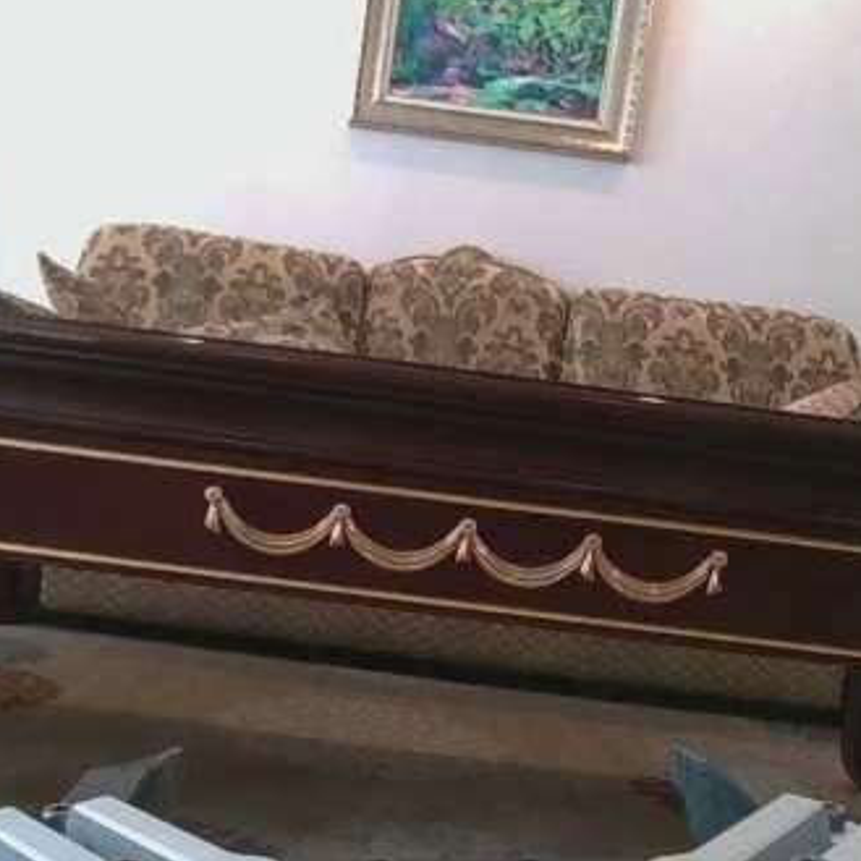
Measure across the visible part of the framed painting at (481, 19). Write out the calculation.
Physical size ≈ 78.3 cm
Opposite edges: (370, 5), (648, 42)
Size in the image = √((648 − 370)² + (42 − 5)²) = 280 px
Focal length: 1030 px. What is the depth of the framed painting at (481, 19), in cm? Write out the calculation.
Distance from the camera = focal length × physical size ÷ size in the image = 1030 × 78.3 ÷ 280 = 288.0 cm
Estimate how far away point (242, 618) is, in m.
2.05
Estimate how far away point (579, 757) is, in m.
1.62
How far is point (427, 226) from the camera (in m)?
2.92
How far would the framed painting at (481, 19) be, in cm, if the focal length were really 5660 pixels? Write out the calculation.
Distance from the camera = focal length × physical size ÷ size in the image = 5660 × 78.3 ÷ 280 = 1582.8 cm
